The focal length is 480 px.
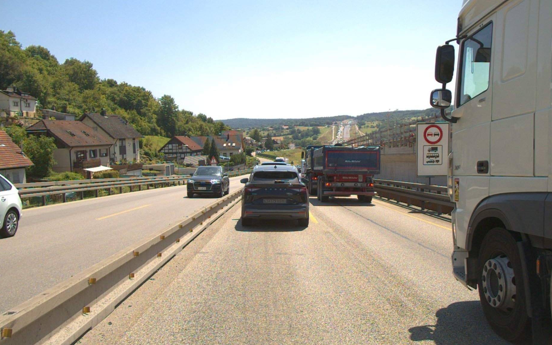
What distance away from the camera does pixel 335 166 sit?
68.6 ft

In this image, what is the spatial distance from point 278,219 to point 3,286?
6.97 m

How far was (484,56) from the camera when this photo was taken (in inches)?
188

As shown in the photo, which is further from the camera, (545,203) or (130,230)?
(130,230)

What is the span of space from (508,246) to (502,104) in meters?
1.24

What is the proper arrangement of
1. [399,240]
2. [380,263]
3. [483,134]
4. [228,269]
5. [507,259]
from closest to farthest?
[507,259]
[483,134]
[228,269]
[380,263]
[399,240]

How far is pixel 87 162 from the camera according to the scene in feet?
237

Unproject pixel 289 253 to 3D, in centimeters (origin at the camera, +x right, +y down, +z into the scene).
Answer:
(25, 140, 878)

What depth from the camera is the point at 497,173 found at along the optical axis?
14.8 ft

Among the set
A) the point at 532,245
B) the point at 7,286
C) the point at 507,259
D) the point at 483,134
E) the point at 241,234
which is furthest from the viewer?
the point at 241,234

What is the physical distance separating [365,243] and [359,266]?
8.28 ft

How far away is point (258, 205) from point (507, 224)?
8.01 metres

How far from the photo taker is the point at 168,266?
766cm

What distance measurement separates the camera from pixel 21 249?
9153mm

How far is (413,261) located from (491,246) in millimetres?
3593

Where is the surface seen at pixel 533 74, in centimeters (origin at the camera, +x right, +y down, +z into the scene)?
(210, -76, 392)

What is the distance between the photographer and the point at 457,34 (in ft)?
16.0

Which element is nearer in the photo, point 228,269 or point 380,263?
point 228,269

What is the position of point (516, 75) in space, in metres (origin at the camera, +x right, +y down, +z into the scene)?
(2.11, -0.81, 4.21)

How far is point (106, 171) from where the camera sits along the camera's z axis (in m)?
74.8

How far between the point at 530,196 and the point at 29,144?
74.0m

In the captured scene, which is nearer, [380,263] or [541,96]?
[541,96]

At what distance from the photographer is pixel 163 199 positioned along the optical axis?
23.8 metres
